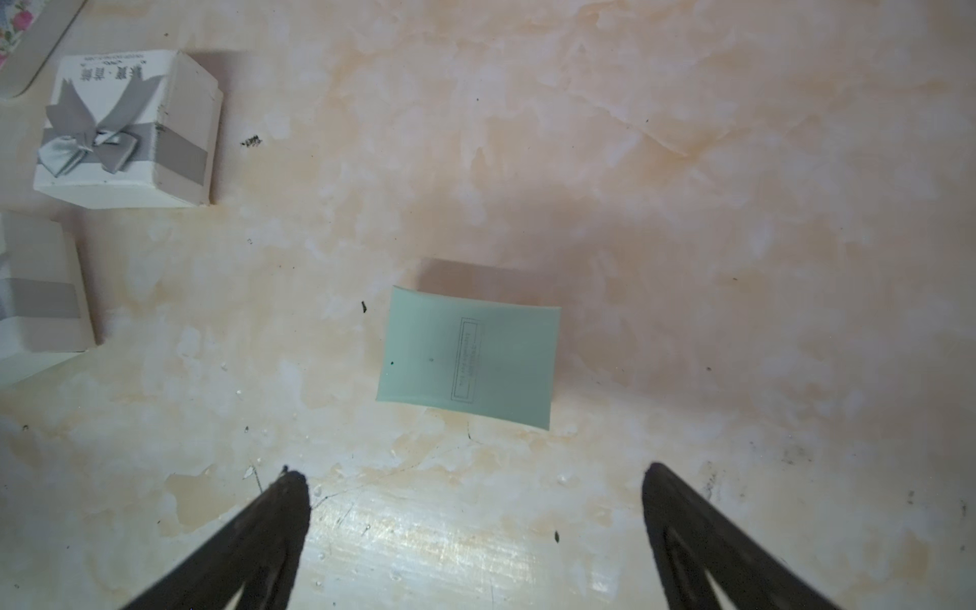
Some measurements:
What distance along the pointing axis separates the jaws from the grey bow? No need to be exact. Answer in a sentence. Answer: Along the gripper's pointing direction, the grey bow lies ahead of the fingertips by 0.12 m.
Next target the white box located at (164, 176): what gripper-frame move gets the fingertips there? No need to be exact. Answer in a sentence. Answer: The arm brings its fingertips to the white box located at (164, 176) by translating the gripper 0.16 m left, 0.06 m up and 0.12 m forward.
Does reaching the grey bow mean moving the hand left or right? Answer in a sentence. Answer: Relative to the gripper, the grey bow is on the left.
